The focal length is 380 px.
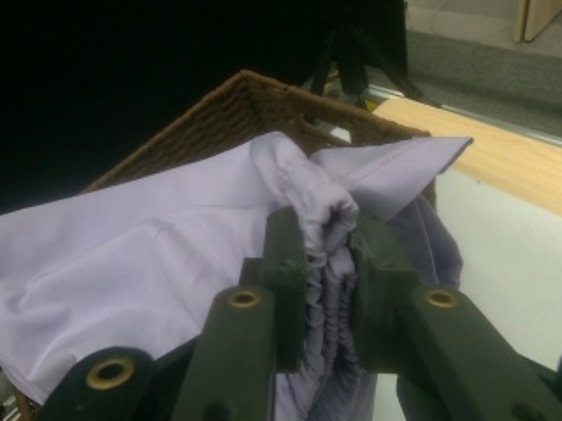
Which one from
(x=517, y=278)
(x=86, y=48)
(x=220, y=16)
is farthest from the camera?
(x=220, y=16)

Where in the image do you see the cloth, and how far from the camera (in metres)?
(134,264), 0.158 metres

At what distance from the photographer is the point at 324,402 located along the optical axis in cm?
10.6

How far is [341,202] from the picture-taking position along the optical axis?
0.305ft

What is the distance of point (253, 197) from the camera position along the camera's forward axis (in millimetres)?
160

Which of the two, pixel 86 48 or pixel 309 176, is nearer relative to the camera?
pixel 309 176

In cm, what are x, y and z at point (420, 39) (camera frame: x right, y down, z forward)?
(64.0, -78.4, 172.8)

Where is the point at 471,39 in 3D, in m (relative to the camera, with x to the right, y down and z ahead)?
(0.816, -0.733, 1.609)

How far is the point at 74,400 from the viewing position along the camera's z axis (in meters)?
0.05

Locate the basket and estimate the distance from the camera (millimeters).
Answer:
[239,106], 458 millimeters

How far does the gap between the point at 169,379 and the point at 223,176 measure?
4.62 inches

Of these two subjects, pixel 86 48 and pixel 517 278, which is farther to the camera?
pixel 86 48

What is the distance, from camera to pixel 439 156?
0.13m

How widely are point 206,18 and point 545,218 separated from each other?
0.99m

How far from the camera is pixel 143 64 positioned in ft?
3.22

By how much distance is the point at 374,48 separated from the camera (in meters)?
1.37

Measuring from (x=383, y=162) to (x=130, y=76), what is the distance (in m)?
1.00

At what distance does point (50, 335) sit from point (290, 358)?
0.11m

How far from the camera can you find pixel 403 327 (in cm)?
7.3
